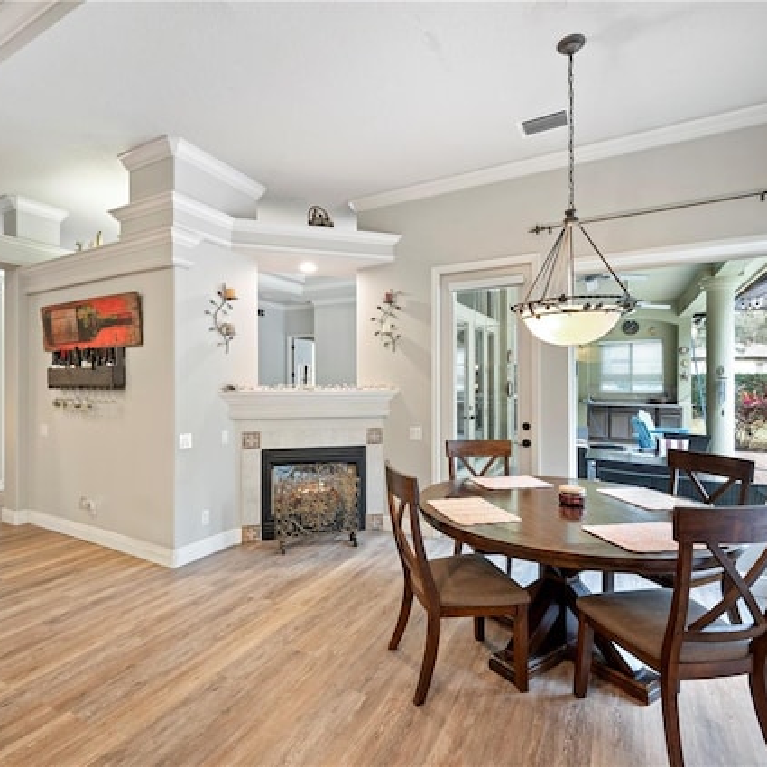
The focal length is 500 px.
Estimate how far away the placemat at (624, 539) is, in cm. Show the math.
Edges: (582, 530), (672, 530)
Physical size ≈ 36.3 cm
Size in the image = 672 - 582 = 90 px
Distance = focal length · physical size / size in the image = 500 · 36.3 / 90 = 201.7 cm
